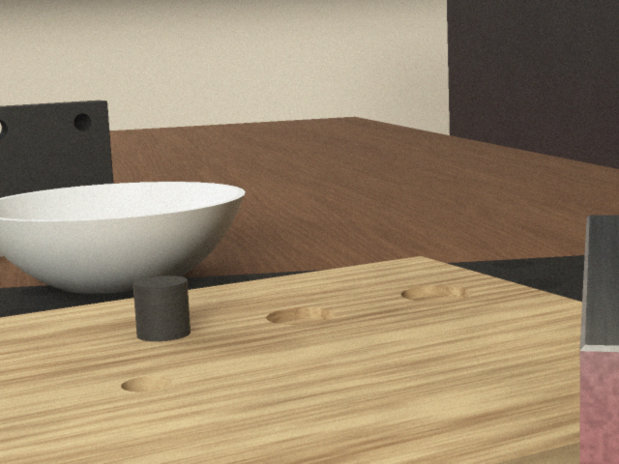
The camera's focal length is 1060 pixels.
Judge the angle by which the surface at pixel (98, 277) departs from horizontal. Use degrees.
42
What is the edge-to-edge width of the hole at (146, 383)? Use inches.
0.5
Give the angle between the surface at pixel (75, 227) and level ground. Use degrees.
68
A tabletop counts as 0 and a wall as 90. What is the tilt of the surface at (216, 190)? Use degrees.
67
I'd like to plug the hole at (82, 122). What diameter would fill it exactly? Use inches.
0.4
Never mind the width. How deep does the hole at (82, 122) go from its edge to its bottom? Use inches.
0.4
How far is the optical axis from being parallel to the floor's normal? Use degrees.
80
